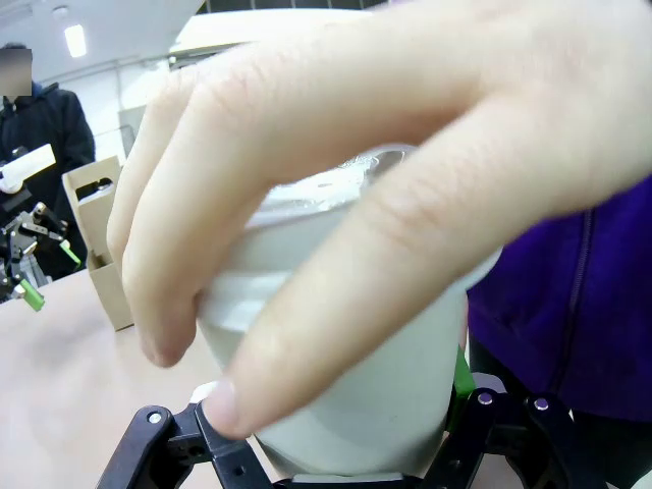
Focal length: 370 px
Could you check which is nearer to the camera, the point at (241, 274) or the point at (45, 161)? The point at (241, 274).
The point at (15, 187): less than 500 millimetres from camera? Yes.
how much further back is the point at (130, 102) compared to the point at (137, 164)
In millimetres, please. 5096 millimetres.
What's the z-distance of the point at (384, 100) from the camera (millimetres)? 61 millimetres.
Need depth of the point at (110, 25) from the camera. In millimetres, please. 3218 millimetres.
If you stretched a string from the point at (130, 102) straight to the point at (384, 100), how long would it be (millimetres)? 6503 millimetres.
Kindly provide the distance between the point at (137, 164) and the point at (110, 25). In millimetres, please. 4756 millimetres.
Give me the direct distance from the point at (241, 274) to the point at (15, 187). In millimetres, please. 411 millimetres.
